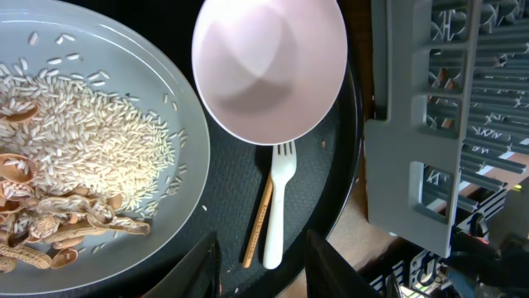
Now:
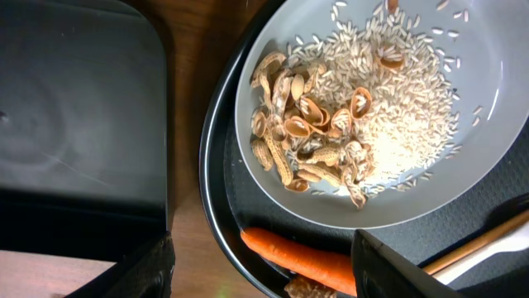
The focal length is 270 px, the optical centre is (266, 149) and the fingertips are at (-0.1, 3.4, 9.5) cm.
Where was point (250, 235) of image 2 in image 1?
out of view
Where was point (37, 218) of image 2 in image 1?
out of view
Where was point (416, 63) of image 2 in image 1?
[57, 98]
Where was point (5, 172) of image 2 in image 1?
out of view
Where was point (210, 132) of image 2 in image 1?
out of view
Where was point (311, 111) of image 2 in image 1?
out of view
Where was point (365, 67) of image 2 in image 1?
[4, 131]
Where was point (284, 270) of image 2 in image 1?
out of view
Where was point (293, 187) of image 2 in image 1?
[65, 261]
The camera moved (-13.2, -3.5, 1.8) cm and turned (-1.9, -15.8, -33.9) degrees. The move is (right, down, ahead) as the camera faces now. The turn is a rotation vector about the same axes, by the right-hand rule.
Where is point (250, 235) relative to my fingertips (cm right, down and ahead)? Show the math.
Match in image 1: out of view, so can't triangulate
Estimated depth ≈ 23.0 cm
Right of the camera = (x − centre x) × depth ÷ focal length = (250 − 266) × 23.0 ÷ 270 = -1.4 cm
Down from the camera = (y − centre y) × depth ÷ focal length = (235 − 149) × 23.0 ÷ 270 = 7.3 cm
From the fingertips = (right, down, depth) − fingertips = (-1.4, 7.3, 23.0) − (-0.1, 3.4, 9.5) = (-1.3, 3.9, 13.5) cm
Between the fingers? no
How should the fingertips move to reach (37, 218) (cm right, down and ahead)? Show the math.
Match in image 1: out of view, so can't triangulate
Estimated depth ≈ 23.5 cm
Right of the camera ≈ -20.2 cm
Down from the camera ≈ 6.1 cm
From the fingertips = (right, down, depth) − fingertips = (-20.2, 6.1, 23.5) − (-0.1, 3.4, 9.5) = (-20.1, 2.7, 14.0) cm
Between the fingers? no
